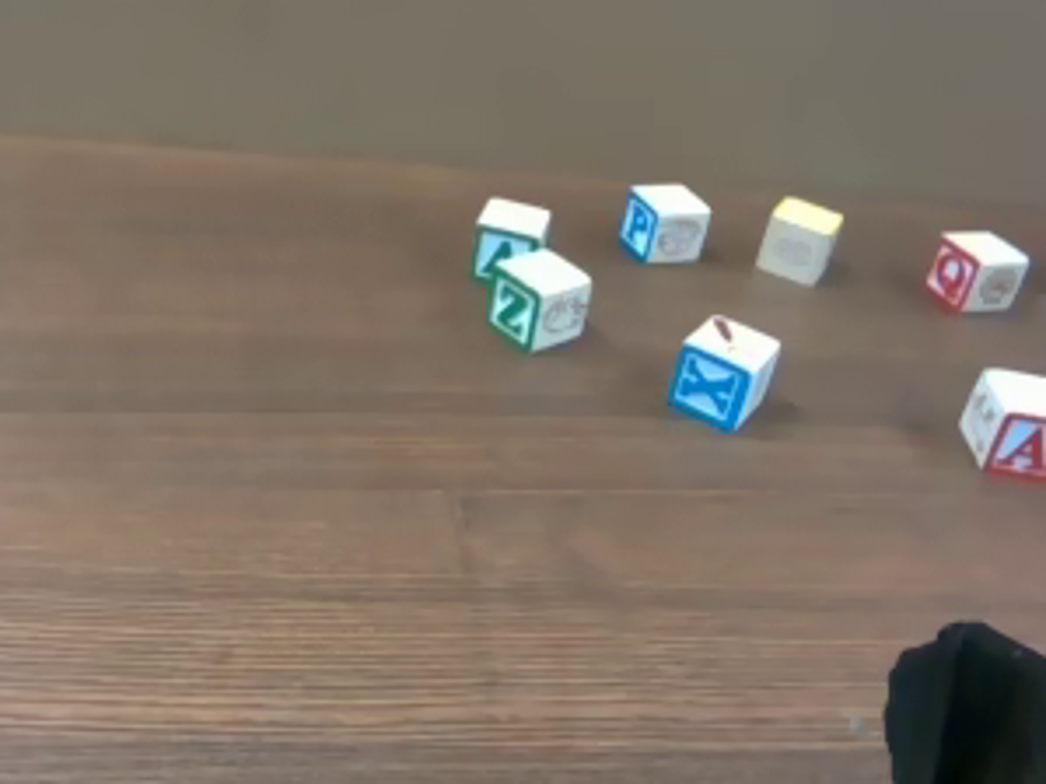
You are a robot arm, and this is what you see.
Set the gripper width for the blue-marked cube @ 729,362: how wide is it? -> 33 millimetres.
